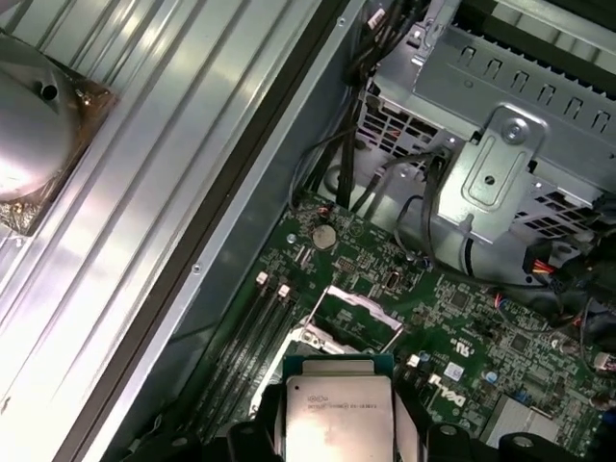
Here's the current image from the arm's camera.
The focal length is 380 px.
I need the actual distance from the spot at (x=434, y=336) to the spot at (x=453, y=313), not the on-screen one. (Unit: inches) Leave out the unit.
1.0
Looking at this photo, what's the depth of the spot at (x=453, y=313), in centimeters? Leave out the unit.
31.2
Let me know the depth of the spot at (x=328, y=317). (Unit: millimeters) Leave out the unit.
315
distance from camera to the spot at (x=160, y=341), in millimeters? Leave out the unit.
171
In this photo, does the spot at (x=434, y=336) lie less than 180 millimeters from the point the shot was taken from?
no
